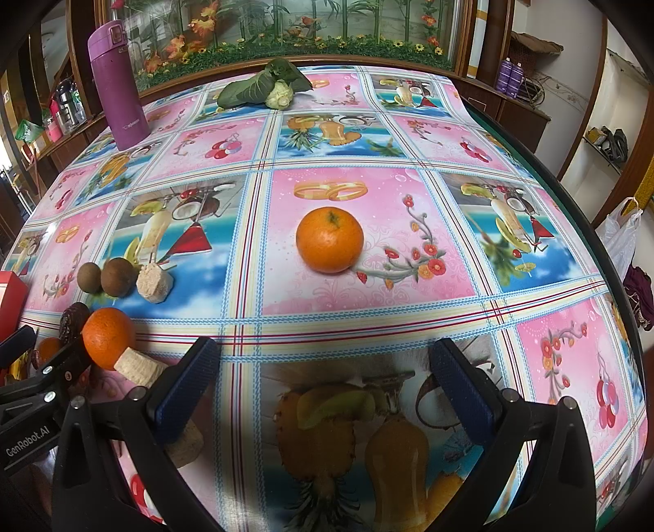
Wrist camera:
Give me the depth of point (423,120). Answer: 0.290 metres
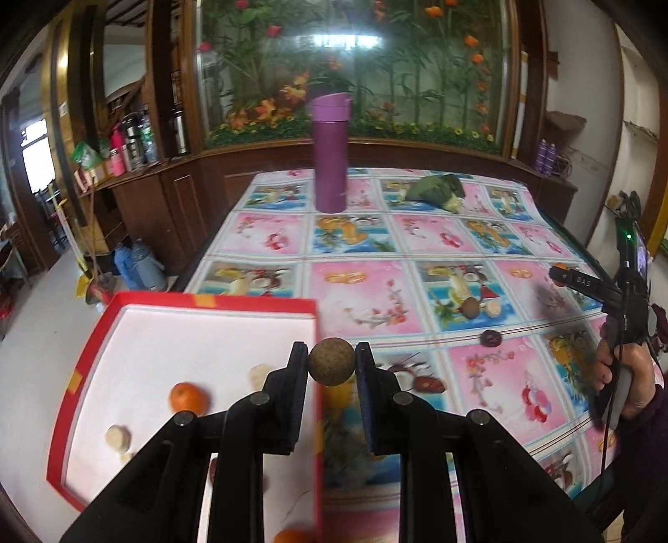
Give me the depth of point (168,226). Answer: 1.286 metres
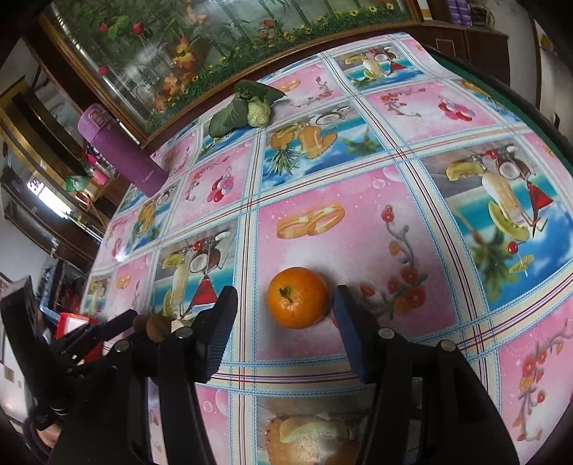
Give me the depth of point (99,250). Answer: 0.385 metres
